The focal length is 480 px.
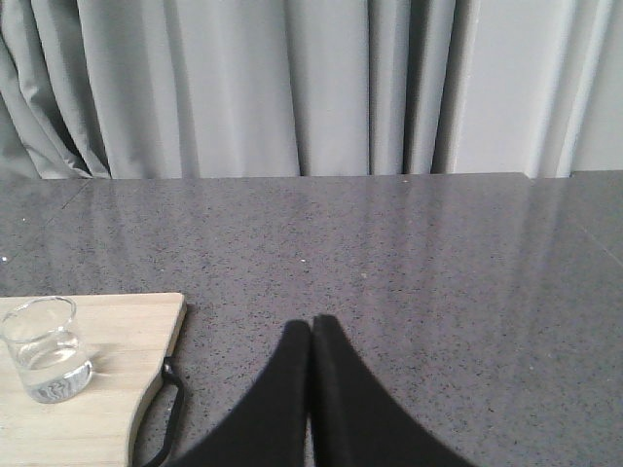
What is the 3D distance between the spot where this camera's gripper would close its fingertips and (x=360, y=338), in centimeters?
31.6

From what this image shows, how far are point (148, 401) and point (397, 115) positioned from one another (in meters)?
0.52

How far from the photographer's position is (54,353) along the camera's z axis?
33.4 centimetres

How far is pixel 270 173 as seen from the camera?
29.55 inches

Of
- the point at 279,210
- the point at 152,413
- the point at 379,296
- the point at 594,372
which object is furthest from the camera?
the point at 279,210

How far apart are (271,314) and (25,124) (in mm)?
505

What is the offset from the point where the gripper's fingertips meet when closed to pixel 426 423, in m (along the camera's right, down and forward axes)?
(0.079, 0.111, 0.226)

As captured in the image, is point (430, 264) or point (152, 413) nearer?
point (152, 413)

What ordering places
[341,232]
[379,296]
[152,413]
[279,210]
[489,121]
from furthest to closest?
[489,121] > [279,210] > [341,232] > [379,296] > [152,413]

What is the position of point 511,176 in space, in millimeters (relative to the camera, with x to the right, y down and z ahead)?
(302, -72, 738)

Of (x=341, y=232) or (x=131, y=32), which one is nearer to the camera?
(x=341, y=232)

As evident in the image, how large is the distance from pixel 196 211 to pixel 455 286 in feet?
1.15

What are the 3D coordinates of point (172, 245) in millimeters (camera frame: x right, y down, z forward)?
(-170, 26, 568)

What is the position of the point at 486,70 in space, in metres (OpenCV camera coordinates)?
(0.242, -0.216, 0.679)

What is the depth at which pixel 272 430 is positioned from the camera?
0.07m

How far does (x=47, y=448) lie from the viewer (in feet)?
1.01

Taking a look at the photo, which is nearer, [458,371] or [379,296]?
[458,371]

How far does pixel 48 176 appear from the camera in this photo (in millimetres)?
747

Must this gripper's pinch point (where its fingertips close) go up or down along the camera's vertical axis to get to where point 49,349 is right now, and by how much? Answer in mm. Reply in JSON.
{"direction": "down", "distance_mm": 56}

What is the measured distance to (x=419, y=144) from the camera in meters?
0.74

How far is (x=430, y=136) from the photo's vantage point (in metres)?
0.73

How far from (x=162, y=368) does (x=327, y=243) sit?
25.2 cm

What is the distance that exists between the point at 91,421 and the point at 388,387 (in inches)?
8.45

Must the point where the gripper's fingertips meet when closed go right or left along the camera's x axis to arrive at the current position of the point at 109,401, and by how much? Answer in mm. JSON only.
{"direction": "left", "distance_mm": 146}

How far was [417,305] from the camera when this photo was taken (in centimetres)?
46.3

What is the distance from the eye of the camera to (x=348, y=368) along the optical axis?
8.8 cm

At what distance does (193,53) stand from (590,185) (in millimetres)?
611
